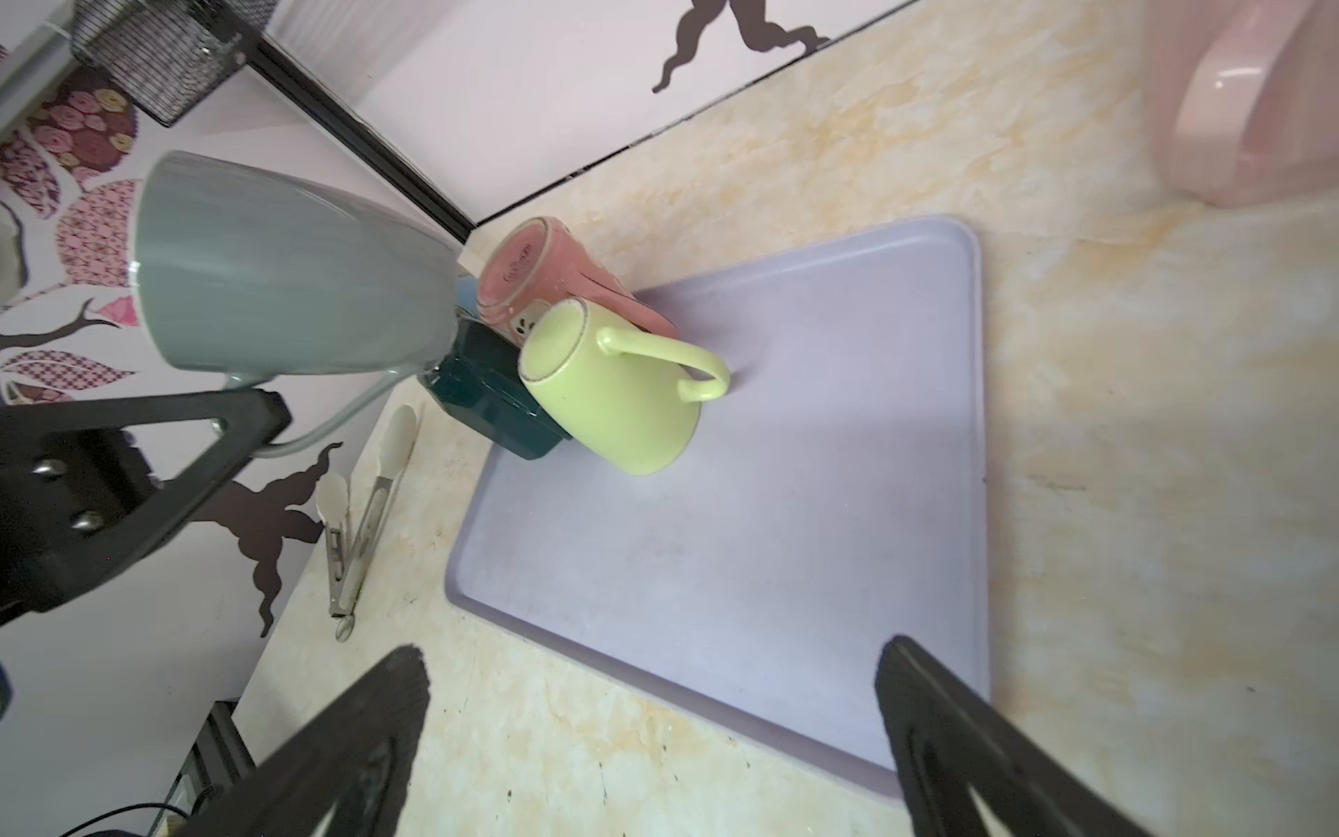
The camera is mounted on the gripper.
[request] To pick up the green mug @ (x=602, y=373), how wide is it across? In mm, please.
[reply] 74
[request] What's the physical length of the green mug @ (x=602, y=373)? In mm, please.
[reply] 121
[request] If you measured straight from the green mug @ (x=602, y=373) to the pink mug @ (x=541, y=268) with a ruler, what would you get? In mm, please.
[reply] 88
